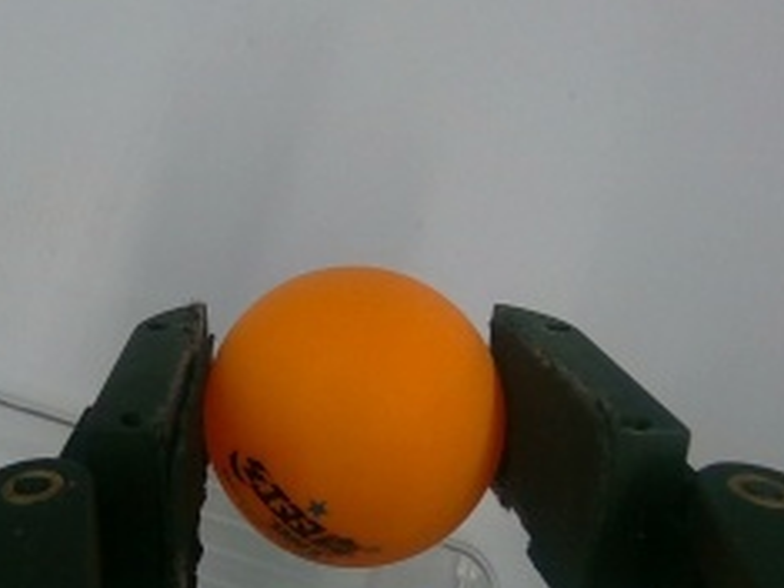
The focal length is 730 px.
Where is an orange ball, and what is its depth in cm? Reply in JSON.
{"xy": [351, 399], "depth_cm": 7.3}
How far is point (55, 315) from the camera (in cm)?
29.1
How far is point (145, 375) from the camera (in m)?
0.08
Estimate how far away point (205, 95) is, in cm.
29.6
